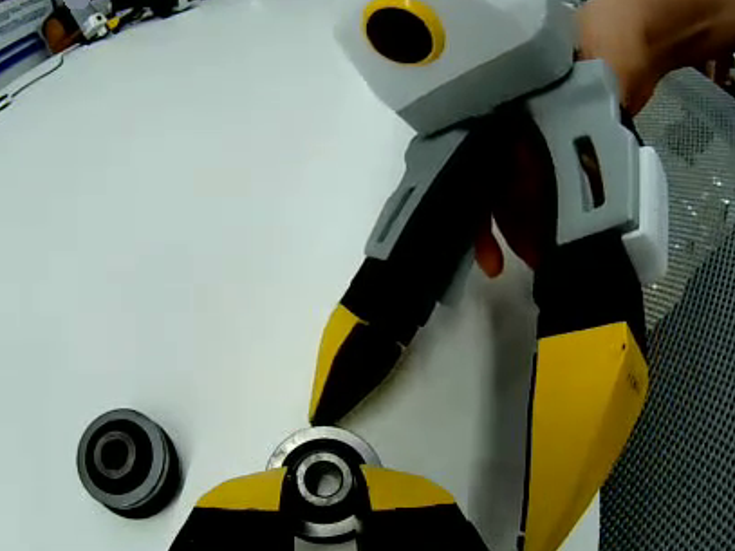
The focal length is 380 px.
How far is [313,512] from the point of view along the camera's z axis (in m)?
0.108

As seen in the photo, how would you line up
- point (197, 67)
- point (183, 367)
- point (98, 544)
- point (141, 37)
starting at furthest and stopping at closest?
point (141, 37), point (197, 67), point (183, 367), point (98, 544)

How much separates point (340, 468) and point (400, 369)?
6.0 cm

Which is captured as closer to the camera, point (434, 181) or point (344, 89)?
point (434, 181)

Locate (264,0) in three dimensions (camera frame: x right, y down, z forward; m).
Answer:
(-0.264, -0.796, 0.870)

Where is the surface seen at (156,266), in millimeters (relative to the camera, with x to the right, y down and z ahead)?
(-121, -6, 197)

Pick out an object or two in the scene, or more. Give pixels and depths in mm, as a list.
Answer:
- wheel (129, 457): 108 mm

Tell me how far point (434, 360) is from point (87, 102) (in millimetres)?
540

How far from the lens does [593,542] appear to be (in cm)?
11.5

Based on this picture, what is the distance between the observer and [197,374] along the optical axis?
0.515 feet

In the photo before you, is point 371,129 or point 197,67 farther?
point 197,67

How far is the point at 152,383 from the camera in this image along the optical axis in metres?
0.151

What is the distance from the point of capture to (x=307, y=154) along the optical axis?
27.8cm

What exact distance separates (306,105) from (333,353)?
0.280 metres

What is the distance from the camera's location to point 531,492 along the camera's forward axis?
7.3cm

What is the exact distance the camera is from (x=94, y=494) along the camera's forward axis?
0.322ft

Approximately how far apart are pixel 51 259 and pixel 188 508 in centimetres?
19.6

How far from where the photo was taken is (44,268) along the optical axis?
0.623 ft
